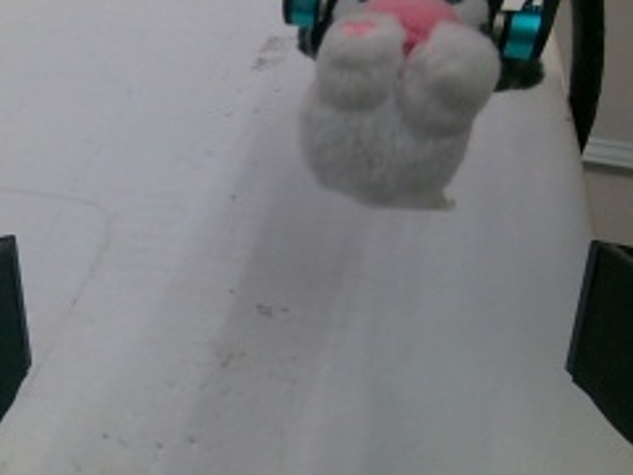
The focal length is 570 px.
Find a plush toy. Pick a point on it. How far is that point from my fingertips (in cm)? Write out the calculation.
Where the fingertips would meet: pixel (289, 267), depth ≈ 11.4 cm
Plush toy: pixel (410, 59), depth ≈ 14.1 cm
Ahead = object depth - fingertip depth = 14.1 - 11.4 = 2.7 cm
Right of the fingertips ≈ 3.2 cm
Down from the fingertips ≈ -4.9 cm
Straight-line distance = √(ahead² + right² + down²) = √(2.7² + 3.2² + (-4.9)²) = 6.4 cm
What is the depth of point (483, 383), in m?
0.255
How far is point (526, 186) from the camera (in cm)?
33.4
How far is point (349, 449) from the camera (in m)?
0.241
